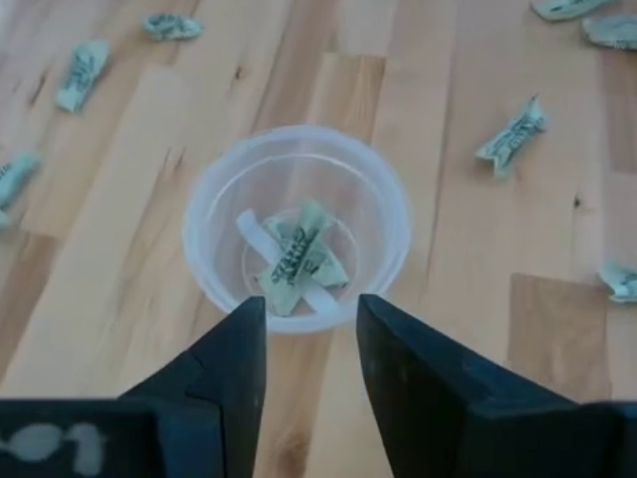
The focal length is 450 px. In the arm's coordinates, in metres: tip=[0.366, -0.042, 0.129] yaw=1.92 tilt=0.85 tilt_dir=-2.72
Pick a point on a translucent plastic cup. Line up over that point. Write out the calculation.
Translucent plastic cup: pixel (297, 163)
Going straight down, the gripper lands at: (319, 402)
Error right in the picture ≈ -0.005 m
Error up in the picture ≈ 0.117 m
Picture right, in the arm's axes = (cos(yaw), sin(yaw)) = (cos(1.92), sin(1.92)) = (-0.342, 0.940)
Picture up, in the arm's axes = (-sin(yaw), cos(yaw)) = (-0.940, -0.342)
Move = error right × picture right + error up × picture up = -0.005 × (-0.342, 0.940) + 0.117 × (-0.940, -0.342) = (-0.108, -0.045) m
Goal = tip + move = (0.366, -0.042) + (-0.108, -0.045) = (0.258, -0.087) m
Length of the move = √((-0.108)² + (-0.045)²) = 0.117 m
Lined up before moving (within 0.02 m)? 0.117 ≥ 0.02, so no
